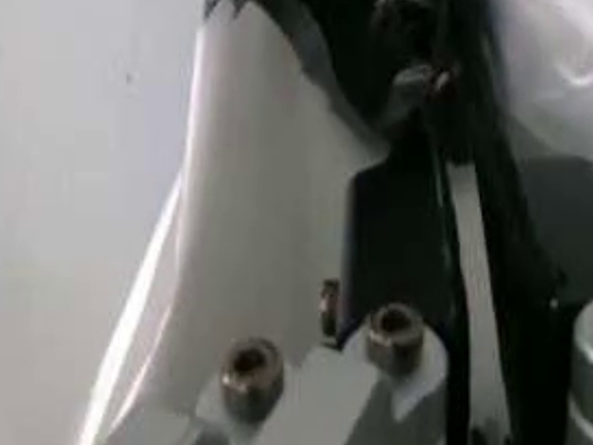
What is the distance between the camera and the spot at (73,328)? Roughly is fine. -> about 34 centimeters
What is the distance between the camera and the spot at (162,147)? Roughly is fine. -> about 26 centimeters
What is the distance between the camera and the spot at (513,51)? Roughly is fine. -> about 12 centimeters
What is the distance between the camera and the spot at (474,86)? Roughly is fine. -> about 12 centimeters
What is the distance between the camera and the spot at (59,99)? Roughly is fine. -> about 29 centimeters
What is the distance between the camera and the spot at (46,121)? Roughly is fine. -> about 30 centimeters
